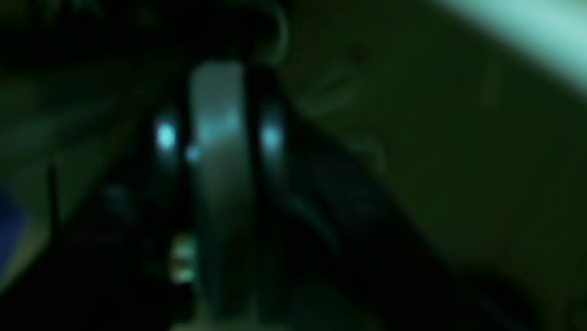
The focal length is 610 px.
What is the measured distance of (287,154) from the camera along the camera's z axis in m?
0.090

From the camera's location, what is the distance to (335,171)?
8.8cm

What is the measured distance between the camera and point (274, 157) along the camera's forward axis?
0.294 feet

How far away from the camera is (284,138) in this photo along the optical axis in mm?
90

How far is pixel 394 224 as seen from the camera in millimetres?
80

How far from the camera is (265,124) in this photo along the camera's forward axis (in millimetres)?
91

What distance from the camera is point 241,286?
0.095m

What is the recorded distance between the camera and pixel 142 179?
84 mm
